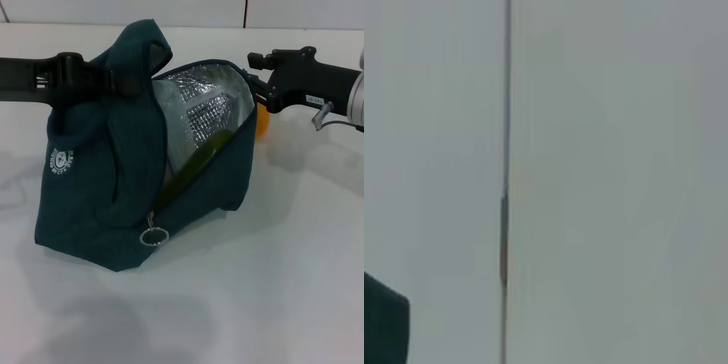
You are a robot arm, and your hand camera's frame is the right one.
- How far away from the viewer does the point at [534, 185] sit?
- 52.7 cm
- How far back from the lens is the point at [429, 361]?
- 64.2 cm
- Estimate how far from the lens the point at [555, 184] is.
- 51.4 cm
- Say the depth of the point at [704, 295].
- 44.4 cm
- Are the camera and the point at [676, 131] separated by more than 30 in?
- no
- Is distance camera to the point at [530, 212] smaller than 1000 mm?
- yes
